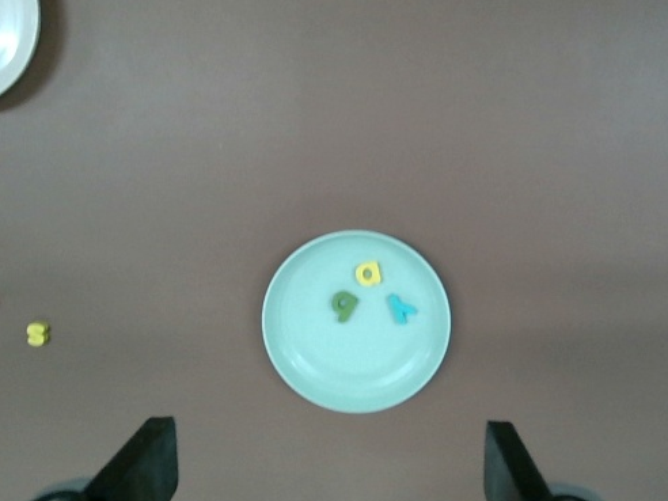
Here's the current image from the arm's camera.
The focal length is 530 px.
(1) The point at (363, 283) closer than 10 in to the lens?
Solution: no
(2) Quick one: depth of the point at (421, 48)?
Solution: about 20.5 in
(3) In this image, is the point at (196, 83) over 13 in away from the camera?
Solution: yes
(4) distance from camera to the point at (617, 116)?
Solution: about 20.2 in
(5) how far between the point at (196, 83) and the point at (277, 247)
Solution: about 7.5 in
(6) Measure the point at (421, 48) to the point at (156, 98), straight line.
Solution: about 11.0 in
